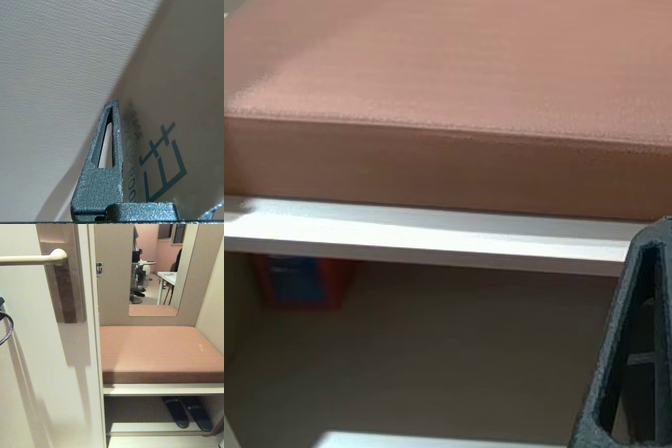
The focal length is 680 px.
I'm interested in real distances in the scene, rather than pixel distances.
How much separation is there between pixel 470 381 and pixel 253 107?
18.63 inches

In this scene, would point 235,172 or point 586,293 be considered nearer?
point 235,172

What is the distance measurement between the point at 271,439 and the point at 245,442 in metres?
0.031

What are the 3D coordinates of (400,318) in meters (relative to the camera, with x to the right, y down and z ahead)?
(-0.067, 0.143, 1.054)

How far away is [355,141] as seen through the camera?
640 millimetres

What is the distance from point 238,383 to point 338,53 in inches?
19.87

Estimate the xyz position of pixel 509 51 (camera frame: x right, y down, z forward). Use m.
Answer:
(0.065, -0.174, 0.710)

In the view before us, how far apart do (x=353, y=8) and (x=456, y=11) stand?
11.3 cm

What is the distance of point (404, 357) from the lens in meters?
0.997

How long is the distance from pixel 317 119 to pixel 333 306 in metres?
0.497

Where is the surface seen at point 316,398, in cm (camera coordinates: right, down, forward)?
(-17.1, 23.7, 96.3)

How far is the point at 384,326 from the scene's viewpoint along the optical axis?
3.436 ft

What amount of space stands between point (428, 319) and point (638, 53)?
52.4 centimetres

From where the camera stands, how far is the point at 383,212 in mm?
667

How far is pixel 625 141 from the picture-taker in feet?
1.888

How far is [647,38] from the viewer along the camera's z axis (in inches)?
28.41

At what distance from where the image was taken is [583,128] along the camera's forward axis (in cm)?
58.8

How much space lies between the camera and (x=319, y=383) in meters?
0.981

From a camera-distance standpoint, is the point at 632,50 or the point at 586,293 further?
the point at 586,293

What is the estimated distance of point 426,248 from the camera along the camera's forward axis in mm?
625
